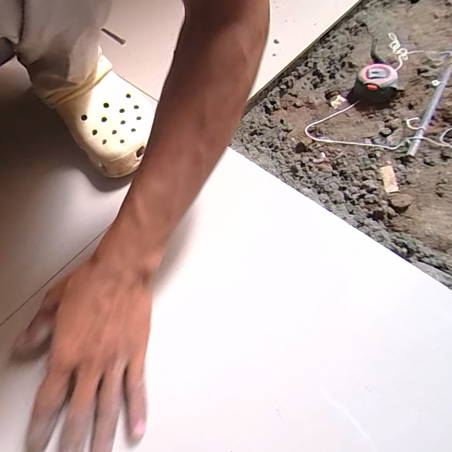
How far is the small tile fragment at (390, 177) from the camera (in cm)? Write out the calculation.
Edges: (385, 166), (392, 193)
Actual size ≈ 4.0 cm
Apparent size = √((392 - 385)² + (193 - 166)²) = 28 px
Focal length ≈ 300 px
Depth = focal length · actual size / apparent size = 300 · 4.0 / 28 = 42.9 cm
